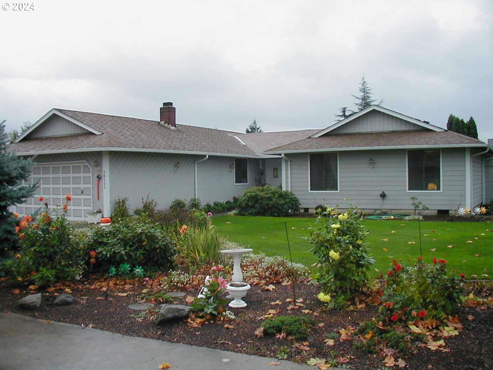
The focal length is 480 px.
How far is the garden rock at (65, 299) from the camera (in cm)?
663.3
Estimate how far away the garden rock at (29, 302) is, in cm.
650.8
